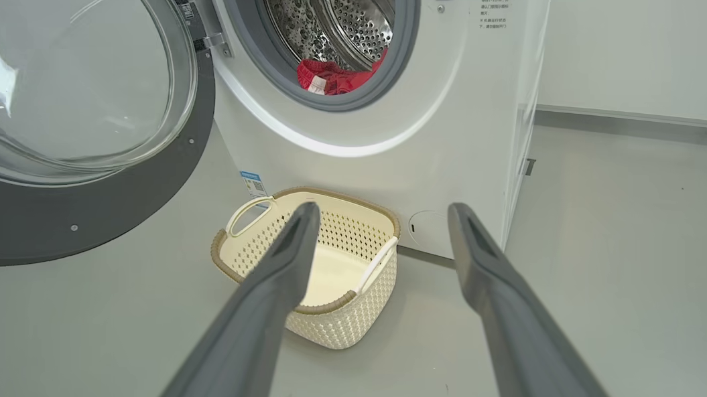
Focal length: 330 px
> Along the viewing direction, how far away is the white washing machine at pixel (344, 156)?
About 58.1 cm.
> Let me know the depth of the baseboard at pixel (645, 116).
About 82.9 cm.
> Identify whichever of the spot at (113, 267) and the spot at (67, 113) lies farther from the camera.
The spot at (113, 267).
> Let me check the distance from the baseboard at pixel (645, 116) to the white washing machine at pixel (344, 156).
About 83.9 cm.
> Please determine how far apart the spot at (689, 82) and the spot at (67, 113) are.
About 123.1 cm.
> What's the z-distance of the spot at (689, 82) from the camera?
About 73.0 cm.
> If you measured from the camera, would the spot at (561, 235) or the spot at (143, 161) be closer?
The spot at (143, 161).
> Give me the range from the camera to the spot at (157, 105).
About 52.8 cm.
